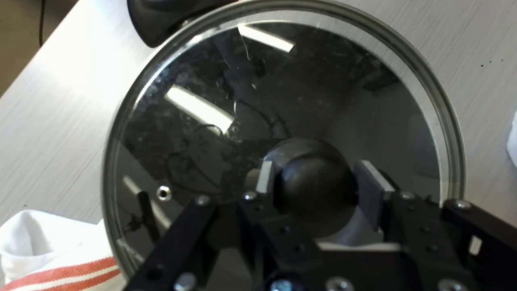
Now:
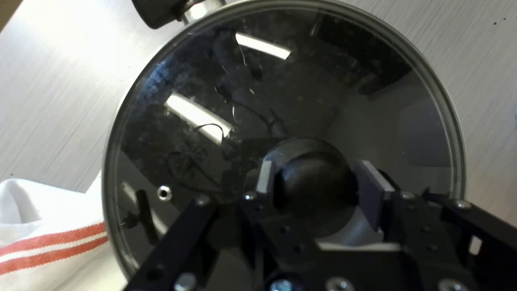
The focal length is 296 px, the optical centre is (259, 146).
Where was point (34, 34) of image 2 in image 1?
[55, 72]
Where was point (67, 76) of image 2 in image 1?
[83, 111]
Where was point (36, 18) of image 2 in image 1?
[57, 58]
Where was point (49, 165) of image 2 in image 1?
[62, 196]
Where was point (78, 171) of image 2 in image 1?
[90, 202]
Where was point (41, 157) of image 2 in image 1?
[55, 188]
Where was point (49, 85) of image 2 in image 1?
[66, 120]
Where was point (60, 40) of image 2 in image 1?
[79, 78]
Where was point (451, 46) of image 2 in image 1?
[444, 84]
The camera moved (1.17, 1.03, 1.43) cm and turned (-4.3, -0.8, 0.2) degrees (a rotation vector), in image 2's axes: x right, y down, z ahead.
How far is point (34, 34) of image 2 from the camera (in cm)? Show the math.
Same point in image 1: (55, 72)
Lens distortion: small
Without the rotation = (55, 72) rotated by (4.3, 0.8, -0.2) degrees = (56, 49)
Disparity in x = 56 - 34 = 22 px
Pixels from centre = 56 - 259 = -203 px
Depth = (focal length * move right - pixels from centre * move ahead) / disparity = (296 * 1.17 - (-203) * 1.43) / 22 = (346.32 - (-290.29)) / 22 = 636.61 / 22 = 28.9 cm
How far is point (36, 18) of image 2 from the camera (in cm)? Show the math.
Same point in image 1: (57, 58)
Lens distortion: small
Without the rotation = (57, 58) rotated by (4.3, 0.8, -0.2) degrees = (58, 35)
Disparity in x = 58 - 36 = 22 px
Pixels from centre = 58 - 259 = -201 px
Depth = (focal length * move right - pixels from centre * move ahead) / disparity = (296 * 1.17 - (-201) * 1.43) / 22 = (346.32 - (-287.43)) / 22 = 633.75 / 22 = 28.8 cm
